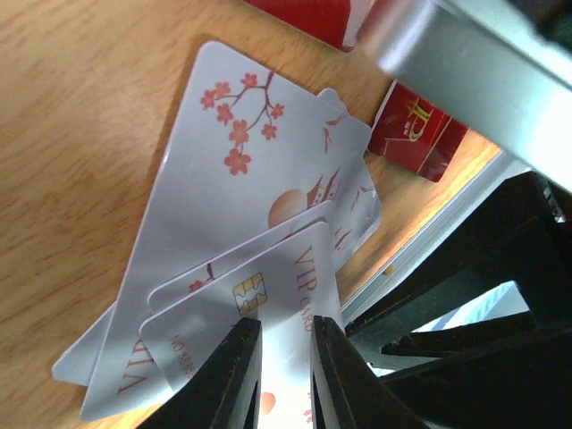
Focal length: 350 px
Taken left-right from the claw, the white VIP card at (259,151) is located 0.6 cm left.
The straight-line distance between the gripper tips and the red card at (414,134) is 7.2 cm.
The white VIP card at (259,151) appears at a camera distance of 7.5 cm.
In the gripper's frame, the white VIP card at (259,151)'s up/down displacement from the approach line is 5.1 cm up.
